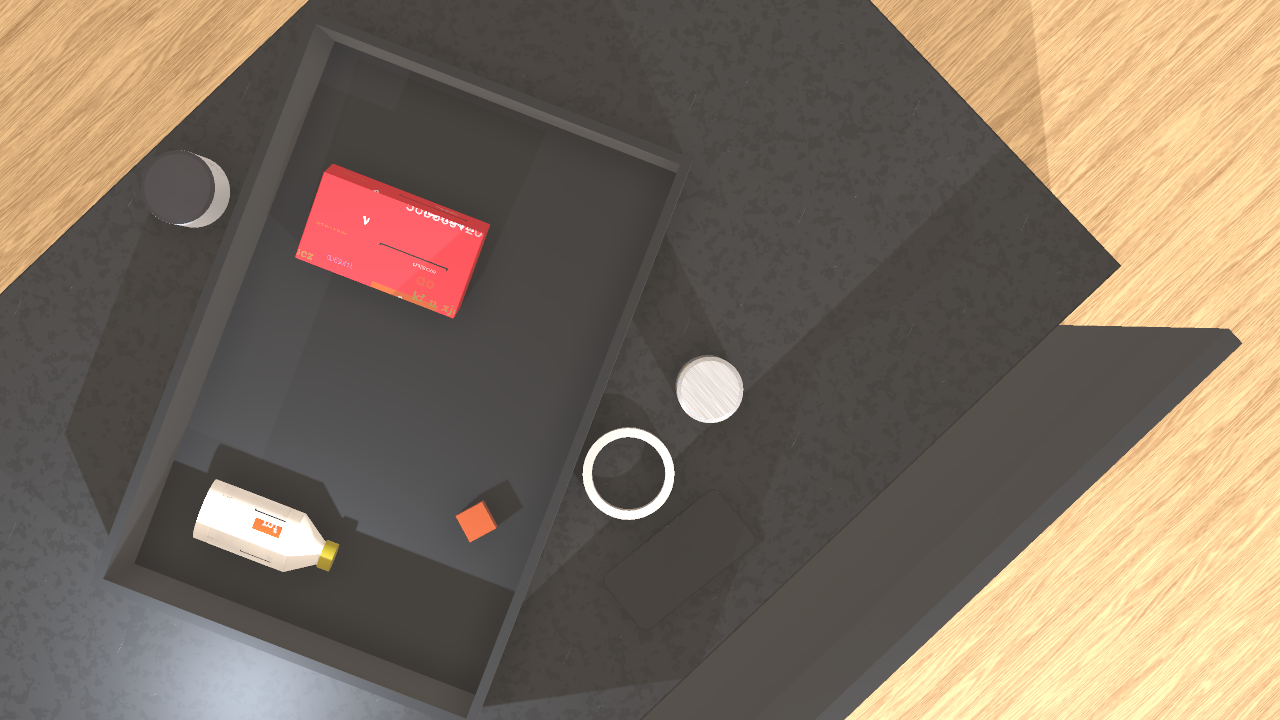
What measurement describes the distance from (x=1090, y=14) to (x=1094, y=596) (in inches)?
31.61

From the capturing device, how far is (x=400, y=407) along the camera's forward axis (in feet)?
9.41

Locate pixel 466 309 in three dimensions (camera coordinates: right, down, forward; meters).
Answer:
(-0.180, -0.052, 2.866)

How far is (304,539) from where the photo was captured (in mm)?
2815

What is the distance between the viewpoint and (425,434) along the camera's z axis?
286.8cm

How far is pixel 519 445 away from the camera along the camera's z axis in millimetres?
2868

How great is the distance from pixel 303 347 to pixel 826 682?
0.64m

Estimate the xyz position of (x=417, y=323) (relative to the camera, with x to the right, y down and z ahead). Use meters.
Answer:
(-0.230, -0.038, 2.866)

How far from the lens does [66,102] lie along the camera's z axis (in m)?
3.81

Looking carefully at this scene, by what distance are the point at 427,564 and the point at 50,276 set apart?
19.36 inches

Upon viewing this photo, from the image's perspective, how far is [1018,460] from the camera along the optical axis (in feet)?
10.04

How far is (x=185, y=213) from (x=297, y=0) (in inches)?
43.70

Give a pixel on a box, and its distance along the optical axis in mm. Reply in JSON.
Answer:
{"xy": [392, 240], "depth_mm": 2811}

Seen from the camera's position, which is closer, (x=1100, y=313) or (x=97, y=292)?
(x=97, y=292)

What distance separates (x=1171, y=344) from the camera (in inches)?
113.84

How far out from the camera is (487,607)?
113.03 inches

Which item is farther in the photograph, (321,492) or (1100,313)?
(1100,313)

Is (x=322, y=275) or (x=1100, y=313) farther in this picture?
(x=1100, y=313)
